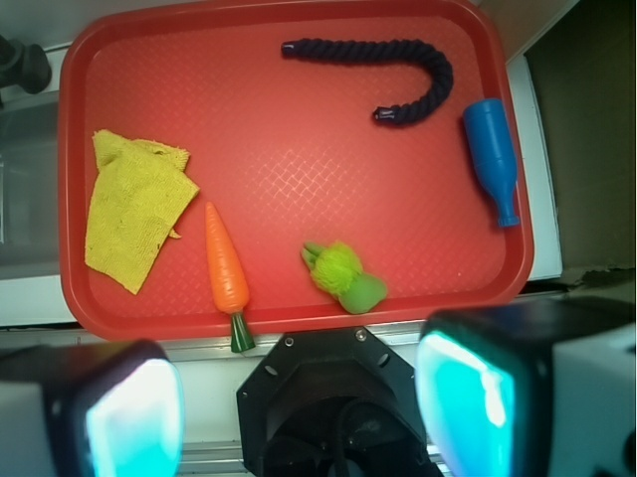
- How far into the scene is the red tray located at (x=290, y=169), counting from the camera in cm? Just the number.
= 29.3
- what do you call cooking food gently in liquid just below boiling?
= simmering
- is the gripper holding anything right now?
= No, the gripper isn't holding anything.
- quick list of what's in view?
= tray, rope, bottle, cloth, carrot, fuzzy green toy
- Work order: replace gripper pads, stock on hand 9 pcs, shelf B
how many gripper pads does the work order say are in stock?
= It says 9 pcs are on hand.
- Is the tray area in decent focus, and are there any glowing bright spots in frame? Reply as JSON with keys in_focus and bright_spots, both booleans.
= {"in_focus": true, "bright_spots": true}
